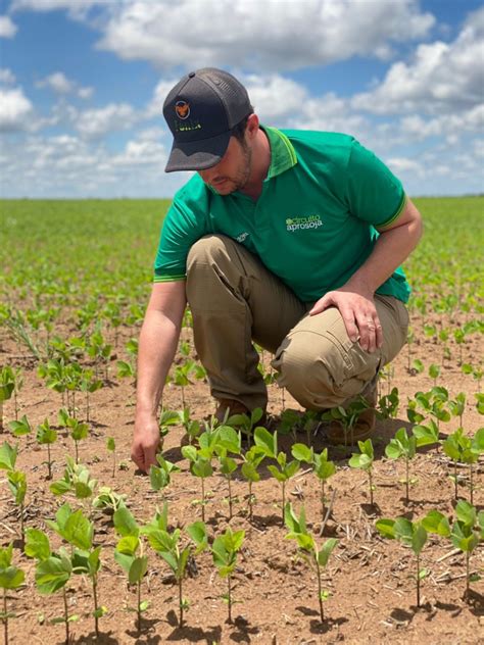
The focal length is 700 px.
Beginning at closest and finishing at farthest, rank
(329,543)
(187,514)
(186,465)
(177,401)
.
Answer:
(329,543) → (187,514) → (186,465) → (177,401)

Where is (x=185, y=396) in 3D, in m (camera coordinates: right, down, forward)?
(-0.33, 0.43, 4.05)

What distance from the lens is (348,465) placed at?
9.29 feet

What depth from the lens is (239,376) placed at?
3379 mm

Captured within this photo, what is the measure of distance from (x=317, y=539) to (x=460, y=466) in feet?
2.47

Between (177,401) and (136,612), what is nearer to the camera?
(136,612)

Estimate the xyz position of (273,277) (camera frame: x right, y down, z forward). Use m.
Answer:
(0.15, -0.22, 3.31)

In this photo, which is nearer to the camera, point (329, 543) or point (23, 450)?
point (329, 543)

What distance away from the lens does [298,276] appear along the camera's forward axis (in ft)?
10.7

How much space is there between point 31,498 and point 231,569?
1.02 metres

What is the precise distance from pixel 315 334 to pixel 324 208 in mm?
589

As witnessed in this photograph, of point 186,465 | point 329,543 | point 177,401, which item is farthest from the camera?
point 177,401

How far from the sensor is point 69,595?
2.10m

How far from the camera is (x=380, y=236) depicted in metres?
3.13

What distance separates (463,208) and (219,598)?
114 feet

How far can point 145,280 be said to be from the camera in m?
8.55

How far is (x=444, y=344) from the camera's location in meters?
5.24

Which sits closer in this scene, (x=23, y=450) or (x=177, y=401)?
(x=23, y=450)

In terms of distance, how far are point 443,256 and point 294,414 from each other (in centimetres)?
796

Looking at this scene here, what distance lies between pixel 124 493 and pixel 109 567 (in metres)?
0.47

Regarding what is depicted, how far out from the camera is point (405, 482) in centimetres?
261

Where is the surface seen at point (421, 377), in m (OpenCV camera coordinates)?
(1.13, 0.34, 4.38)

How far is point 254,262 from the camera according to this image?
3240 millimetres
